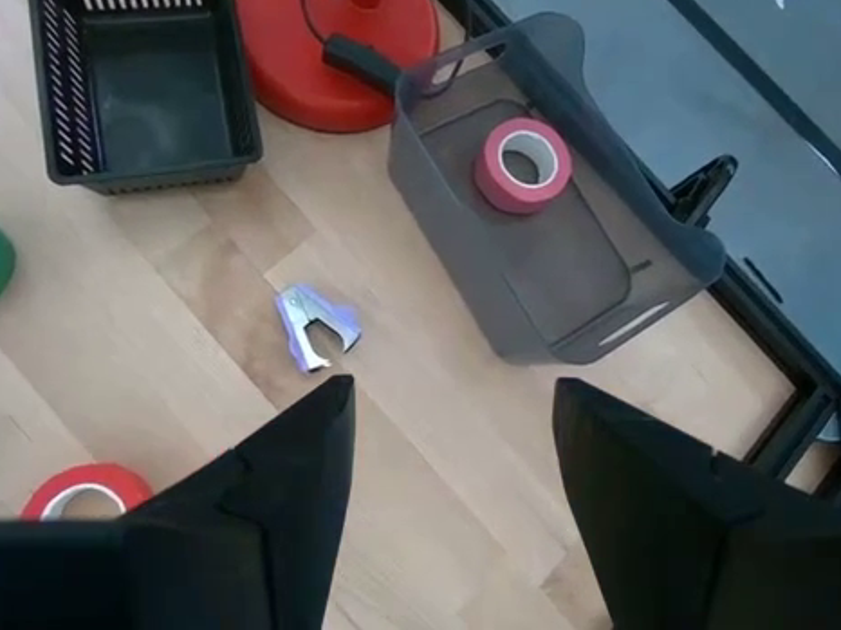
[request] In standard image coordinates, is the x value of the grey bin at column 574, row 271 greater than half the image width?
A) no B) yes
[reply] B) yes
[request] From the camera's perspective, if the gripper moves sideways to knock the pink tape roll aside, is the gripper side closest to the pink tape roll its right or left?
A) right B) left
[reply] A) right
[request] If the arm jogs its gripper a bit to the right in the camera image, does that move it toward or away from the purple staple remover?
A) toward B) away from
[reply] B) away from
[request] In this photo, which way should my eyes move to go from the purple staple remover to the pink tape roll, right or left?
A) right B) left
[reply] A) right
